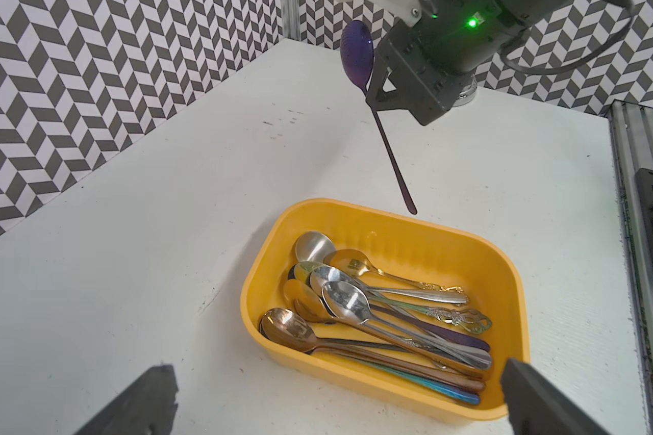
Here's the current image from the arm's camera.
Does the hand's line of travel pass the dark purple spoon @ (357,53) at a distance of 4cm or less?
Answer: No.
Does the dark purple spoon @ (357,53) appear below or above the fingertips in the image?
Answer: Above.
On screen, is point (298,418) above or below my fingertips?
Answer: Below.
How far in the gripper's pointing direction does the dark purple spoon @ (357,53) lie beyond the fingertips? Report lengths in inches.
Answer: About 10.2in.
